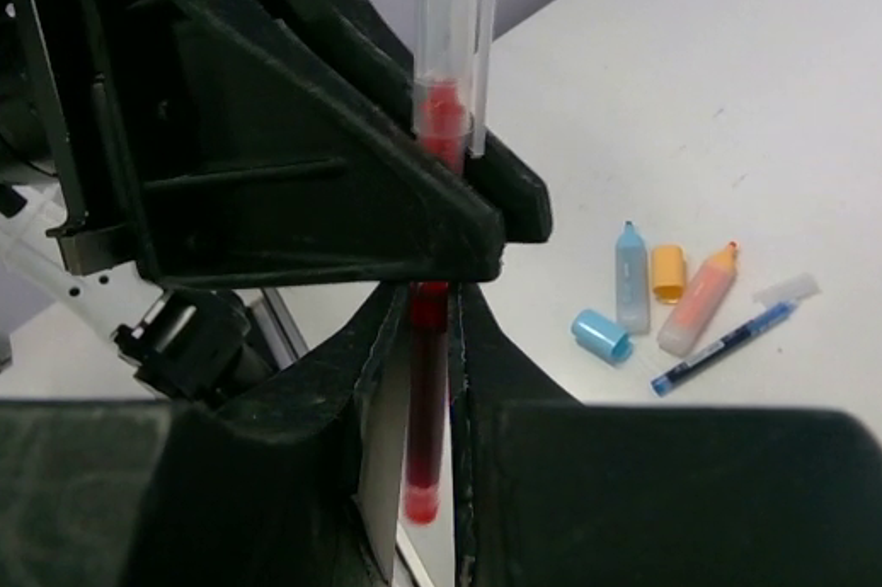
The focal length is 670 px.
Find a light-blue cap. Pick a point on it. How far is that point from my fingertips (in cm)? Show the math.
Where the fingertips would meet: at (429, 288), depth ≈ 14.9 cm
Light-blue cap: at (598, 334), depth ≈ 49.0 cm
Forward = object depth − fingertip depth = 49.0 − 14.9 = 34.1 cm
Right of the fingertips ≈ 11.1 cm
Down from the fingertips ≈ 7.8 cm
Total distance = √(forward² + right² + down²) = √(34.1² + 11.1² + 7.8²) = 36.7 cm
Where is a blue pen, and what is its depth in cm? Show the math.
Position in the image: (768, 319)
Edge pixels: (654, 390), (793, 303)
Size in the image = √((793 − 654)² + (390 − 303)²) = 164 px
Physical size ≈ 11.7 cm
Distance = focal length × physical size ÷ size in the image = 670 × 11.7 ÷ 164 = 47.8 cm
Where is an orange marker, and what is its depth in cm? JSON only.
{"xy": [715, 276], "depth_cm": 49.6}
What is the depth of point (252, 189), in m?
0.146
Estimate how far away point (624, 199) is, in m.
0.587
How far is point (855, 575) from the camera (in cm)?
3.0
